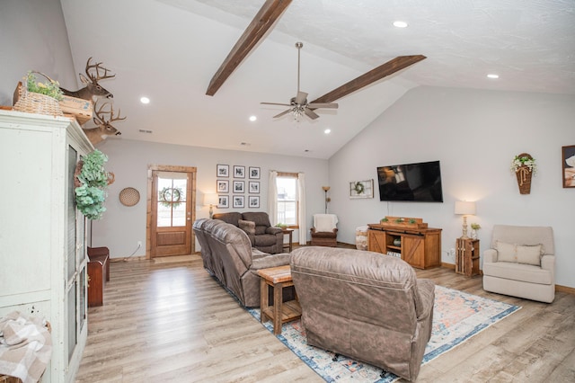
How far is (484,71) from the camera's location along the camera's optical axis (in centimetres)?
389

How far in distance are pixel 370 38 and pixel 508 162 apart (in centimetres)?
359

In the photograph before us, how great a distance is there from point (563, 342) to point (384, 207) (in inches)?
183

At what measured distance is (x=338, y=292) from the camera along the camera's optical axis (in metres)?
2.19

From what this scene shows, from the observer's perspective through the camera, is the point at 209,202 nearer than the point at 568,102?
No

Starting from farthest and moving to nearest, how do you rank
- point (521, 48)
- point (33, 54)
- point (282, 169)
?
point (282, 169) → point (521, 48) → point (33, 54)

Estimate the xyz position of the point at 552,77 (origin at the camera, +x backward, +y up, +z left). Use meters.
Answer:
(-3.61, 1.48, -3.45)

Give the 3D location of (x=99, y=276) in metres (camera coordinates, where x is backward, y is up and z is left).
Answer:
(-3.68, -1.13, 2.50)

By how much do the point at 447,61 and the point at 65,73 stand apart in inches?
200

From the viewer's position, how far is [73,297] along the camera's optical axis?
211cm

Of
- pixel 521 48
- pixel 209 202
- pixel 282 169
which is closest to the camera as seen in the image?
pixel 521 48

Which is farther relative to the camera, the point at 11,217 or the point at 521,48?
the point at 521,48

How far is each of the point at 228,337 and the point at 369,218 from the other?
563 centimetres

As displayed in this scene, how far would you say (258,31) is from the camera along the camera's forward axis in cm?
310

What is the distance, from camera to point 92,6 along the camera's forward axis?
3426mm

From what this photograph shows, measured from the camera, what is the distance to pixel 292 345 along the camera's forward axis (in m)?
2.69

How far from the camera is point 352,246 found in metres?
8.08

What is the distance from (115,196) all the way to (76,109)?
199 inches

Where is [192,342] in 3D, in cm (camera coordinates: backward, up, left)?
(-279, -151, 95)

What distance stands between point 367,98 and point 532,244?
417 cm

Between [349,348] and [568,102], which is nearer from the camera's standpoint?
[349,348]

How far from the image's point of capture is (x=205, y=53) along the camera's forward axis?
432cm

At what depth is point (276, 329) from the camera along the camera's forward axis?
293cm
